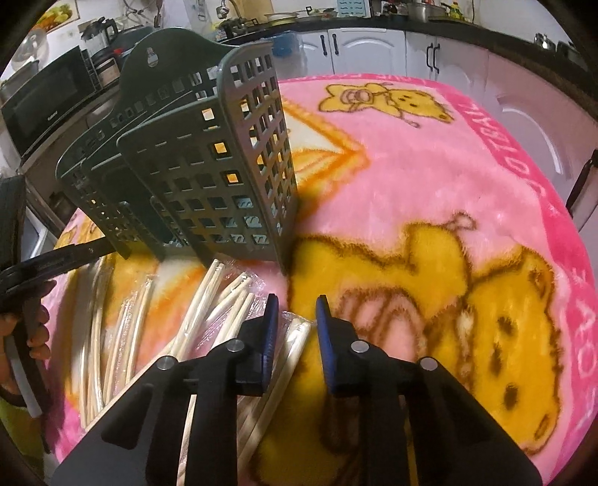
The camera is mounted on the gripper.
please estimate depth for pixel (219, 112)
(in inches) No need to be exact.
3 inches
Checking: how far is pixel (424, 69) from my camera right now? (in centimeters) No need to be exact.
64 centimeters
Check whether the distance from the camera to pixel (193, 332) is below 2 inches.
nope
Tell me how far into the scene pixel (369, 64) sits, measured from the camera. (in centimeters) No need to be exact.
90 centimeters
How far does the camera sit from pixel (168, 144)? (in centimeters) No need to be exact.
8 centimeters
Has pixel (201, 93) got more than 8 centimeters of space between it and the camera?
yep
